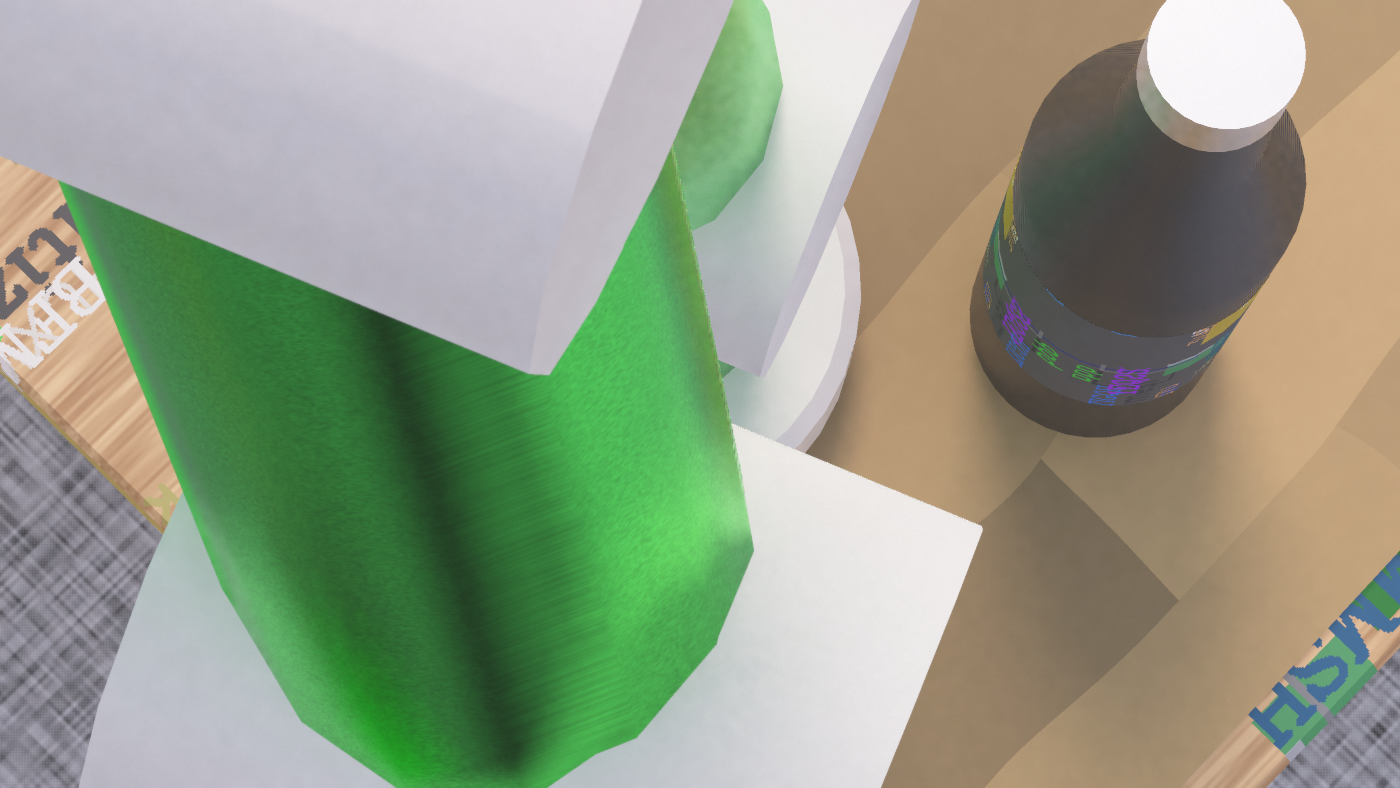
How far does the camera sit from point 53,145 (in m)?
0.39

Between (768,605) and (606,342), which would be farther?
(768,605)

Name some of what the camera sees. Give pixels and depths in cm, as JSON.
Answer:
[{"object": "bottle", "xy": [1143, 218], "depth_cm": 84.2}]

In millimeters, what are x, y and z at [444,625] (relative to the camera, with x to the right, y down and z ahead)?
(-28, 26, 463)

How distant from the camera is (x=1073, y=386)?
0.95m

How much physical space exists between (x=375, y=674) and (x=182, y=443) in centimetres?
3.7

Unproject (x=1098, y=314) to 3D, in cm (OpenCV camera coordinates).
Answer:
(8.5, -1.7, 88.4)

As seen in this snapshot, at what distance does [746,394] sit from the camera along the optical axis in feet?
3.18

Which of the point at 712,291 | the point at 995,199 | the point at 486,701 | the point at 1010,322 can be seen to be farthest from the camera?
the point at 995,199

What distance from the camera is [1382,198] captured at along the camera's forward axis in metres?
1.02

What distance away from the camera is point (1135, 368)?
92.5cm

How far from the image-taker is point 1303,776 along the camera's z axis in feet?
5.40

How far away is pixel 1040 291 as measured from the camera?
2.954ft

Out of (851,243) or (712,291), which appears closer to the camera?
(712,291)

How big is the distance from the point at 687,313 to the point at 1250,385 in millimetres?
567

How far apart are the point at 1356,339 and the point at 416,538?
0.59m

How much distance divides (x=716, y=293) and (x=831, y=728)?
0.973 feet

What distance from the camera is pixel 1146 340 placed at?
895mm
